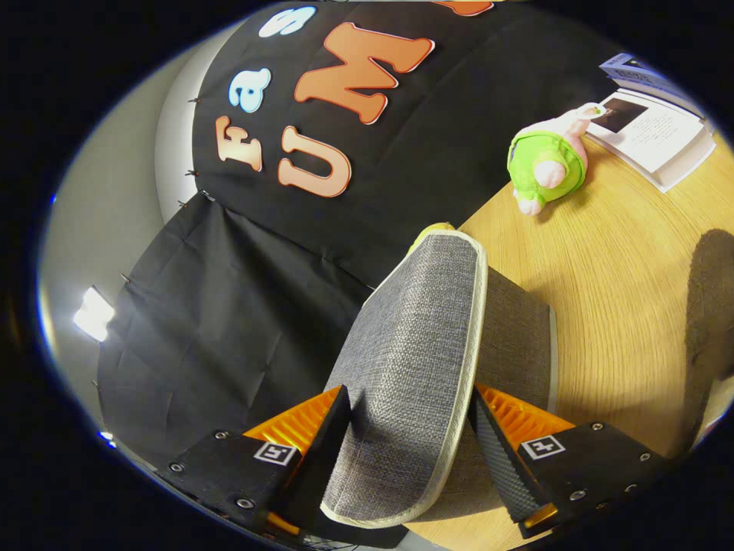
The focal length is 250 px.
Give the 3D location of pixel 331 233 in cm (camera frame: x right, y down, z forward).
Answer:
(-15.8, -20.7, 107.3)

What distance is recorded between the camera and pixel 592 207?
22.3 centimetres

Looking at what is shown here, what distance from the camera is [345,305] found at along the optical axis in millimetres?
1088

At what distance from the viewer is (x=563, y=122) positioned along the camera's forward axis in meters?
0.196

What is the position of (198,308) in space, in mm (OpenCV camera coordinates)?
(-807, 164, 981)

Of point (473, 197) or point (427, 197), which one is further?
point (427, 197)

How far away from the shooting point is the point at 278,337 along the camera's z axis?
98.2 cm

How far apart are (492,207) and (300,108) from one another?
0.690 m

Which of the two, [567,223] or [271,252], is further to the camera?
[271,252]

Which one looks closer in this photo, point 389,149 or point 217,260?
point 389,149

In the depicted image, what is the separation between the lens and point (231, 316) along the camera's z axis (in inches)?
38.87

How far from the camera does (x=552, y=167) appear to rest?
217 millimetres

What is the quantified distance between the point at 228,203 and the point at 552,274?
1.442 meters

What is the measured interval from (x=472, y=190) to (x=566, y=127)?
18.00 inches

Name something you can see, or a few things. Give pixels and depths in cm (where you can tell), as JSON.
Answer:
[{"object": "grey fabric lid", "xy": [407, 344], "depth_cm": 12.6}, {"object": "bench", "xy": [621, 306]}]

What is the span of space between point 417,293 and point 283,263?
41.88 inches

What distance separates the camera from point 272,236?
45.83 inches

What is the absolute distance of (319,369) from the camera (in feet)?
3.147
